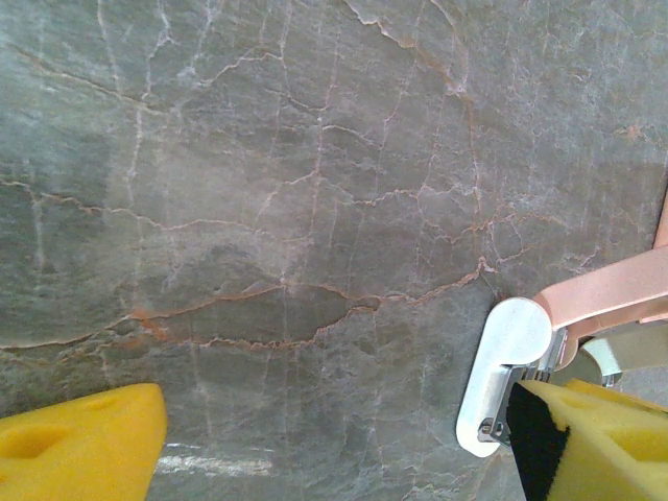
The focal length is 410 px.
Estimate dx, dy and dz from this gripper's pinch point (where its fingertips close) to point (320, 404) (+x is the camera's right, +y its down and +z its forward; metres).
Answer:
(-0.004, 0.011, 0.030)

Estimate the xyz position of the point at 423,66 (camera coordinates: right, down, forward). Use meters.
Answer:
(0.030, -0.059, 0.131)

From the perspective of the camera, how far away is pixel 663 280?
5.10 inches

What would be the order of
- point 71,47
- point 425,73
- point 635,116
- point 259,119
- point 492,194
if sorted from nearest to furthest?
1. point 71,47
2. point 259,119
3. point 425,73
4. point 492,194
5. point 635,116

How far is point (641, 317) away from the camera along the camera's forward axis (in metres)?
0.149

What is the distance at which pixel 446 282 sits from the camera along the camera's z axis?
15.1 cm

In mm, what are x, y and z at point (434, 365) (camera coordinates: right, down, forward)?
(40, 43, 153)

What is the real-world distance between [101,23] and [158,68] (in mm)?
12

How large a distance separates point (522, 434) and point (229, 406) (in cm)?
7.0

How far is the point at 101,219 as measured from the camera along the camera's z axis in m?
0.084

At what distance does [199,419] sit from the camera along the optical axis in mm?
102

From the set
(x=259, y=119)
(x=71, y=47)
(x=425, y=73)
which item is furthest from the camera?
(x=425, y=73)

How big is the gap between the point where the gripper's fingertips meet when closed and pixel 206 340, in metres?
0.034

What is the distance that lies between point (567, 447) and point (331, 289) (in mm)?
68

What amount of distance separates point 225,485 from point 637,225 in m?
0.275

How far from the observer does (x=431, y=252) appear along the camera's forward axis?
144 millimetres

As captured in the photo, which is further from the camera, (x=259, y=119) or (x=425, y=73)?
(x=425, y=73)

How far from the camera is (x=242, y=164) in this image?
10.0cm

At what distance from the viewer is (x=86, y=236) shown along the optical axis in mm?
82

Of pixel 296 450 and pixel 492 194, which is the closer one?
pixel 296 450

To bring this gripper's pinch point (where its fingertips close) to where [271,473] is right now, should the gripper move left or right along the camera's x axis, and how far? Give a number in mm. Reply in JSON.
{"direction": "left", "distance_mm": 17}

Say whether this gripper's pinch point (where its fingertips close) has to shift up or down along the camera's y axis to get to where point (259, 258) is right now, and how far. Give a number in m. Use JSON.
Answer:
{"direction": "up", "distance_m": 0.033}

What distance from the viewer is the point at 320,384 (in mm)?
123

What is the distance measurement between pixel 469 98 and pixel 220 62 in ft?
0.302

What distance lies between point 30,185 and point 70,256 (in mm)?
15

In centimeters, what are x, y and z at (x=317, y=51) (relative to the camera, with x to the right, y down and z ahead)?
(-0.3, -5.3, 10.8)
